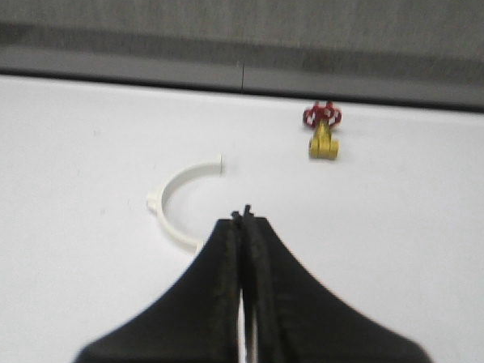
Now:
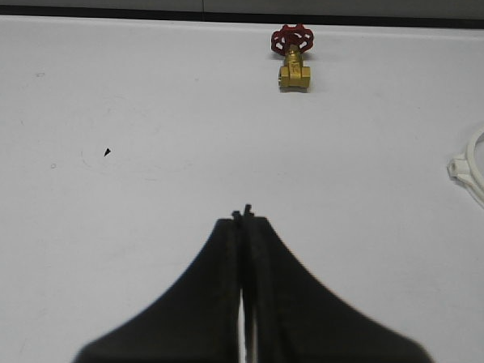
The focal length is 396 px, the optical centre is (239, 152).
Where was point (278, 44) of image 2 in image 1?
[308, 119]
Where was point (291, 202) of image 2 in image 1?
[317, 263]
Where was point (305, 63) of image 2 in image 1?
[333, 137]
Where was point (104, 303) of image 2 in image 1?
hidden
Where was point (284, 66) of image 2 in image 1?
[314, 138]
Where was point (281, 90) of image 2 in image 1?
[310, 159]
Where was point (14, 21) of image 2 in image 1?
[80, 86]
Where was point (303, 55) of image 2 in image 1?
[332, 130]
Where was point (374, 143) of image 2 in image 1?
[396, 214]
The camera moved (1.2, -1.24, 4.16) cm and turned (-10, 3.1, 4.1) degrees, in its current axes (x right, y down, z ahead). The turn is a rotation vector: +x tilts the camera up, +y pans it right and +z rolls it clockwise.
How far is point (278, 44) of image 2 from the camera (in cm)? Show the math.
Same point in image 1: (308, 119)
Lens distortion: small
Corrected for the turn = (308, 119) rotated by (10, -3.1, -4.1) degrees = (283, 44)
Disparity in x = 283 - 278 = 5 px, too small to triangulate
Depth ≈ 49.8 cm
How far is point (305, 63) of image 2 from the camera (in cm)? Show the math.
Same point in image 1: (333, 137)
Lens distortion: small
Corrected for the turn = (333, 137) rotated by (10, -3.1, -4.1) degrees = (309, 61)
Disparity in x = 309 - 305 = 4 px, too small to triangulate
Depth ≈ 50.1 cm
